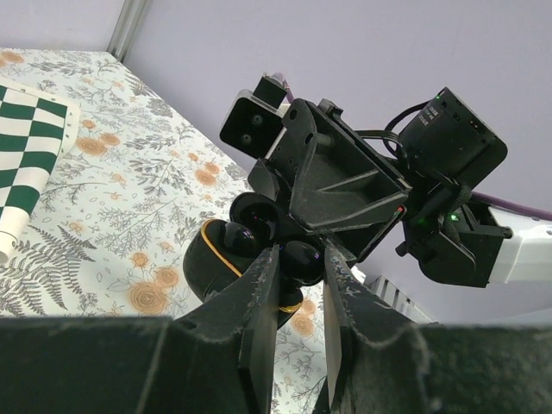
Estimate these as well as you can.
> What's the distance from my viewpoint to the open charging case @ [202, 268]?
155 millimetres.
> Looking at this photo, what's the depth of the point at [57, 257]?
414 millimetres.
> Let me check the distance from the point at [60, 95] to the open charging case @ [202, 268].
592 millimetres.
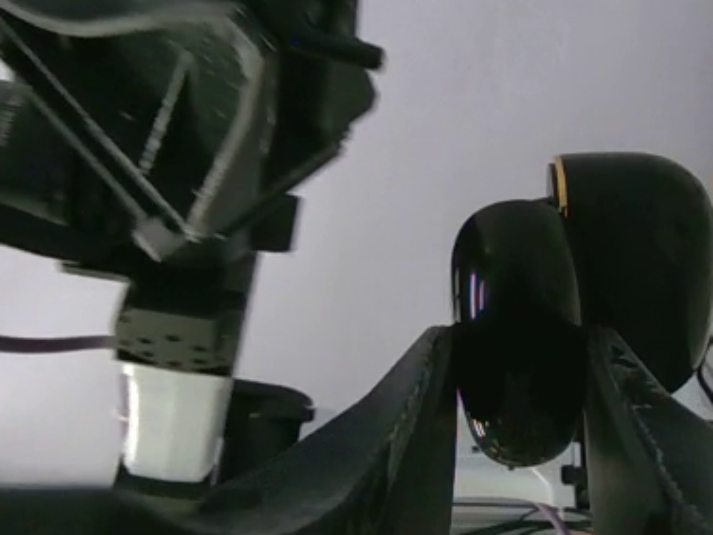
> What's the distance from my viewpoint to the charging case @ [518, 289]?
126 millimetres.
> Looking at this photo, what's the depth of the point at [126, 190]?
253 millimetres.
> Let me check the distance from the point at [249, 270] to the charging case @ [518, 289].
285 millimetres.
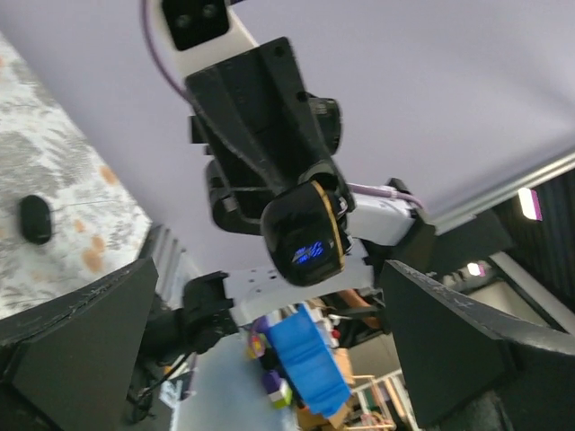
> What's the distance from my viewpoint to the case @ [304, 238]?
168 millimetres.
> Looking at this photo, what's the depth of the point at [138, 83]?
681 millimetres.
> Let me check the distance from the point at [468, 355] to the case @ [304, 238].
92 millimetres.
